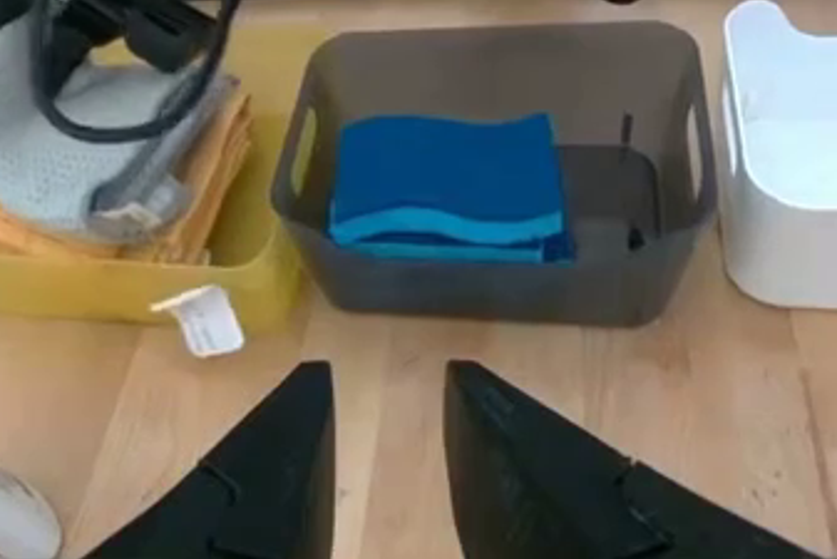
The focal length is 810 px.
**Question:** If you had to point to where the orange towel located at (11,234) isn't, would you point right or left of centre?
**Answer:** right

**Question:** Was the camera aimed too far right to have the yellow tray located at (75,264) centred?
**Answer:** yes

